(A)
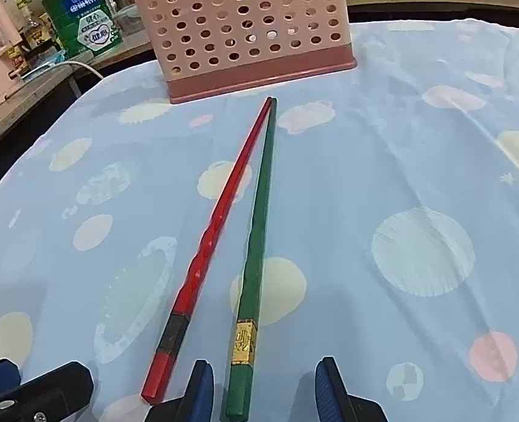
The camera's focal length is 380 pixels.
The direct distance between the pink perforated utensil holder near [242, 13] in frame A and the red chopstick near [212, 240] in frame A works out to 22.5 centimetres.
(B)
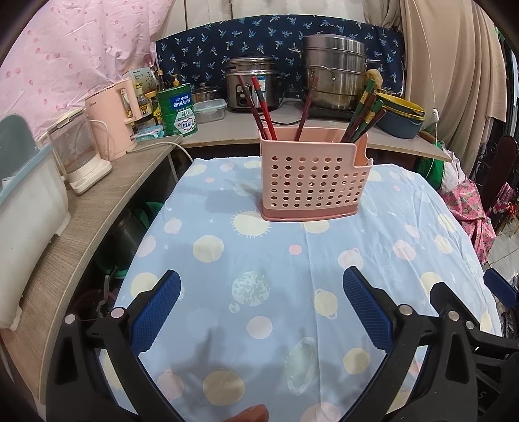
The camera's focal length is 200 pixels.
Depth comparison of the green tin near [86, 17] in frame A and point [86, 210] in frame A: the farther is the green tin near [86, 17] in frame A.
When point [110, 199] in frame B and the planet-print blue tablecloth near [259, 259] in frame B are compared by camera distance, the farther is point [110, 199] in frame B.
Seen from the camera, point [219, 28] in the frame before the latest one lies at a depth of 31.4 centimetres.
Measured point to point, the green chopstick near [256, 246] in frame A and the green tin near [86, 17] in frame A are 74.2 centimetres apart.
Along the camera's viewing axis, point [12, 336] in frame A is 17.5 centimetres out.
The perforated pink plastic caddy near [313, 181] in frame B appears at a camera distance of 29.4 centimetres.
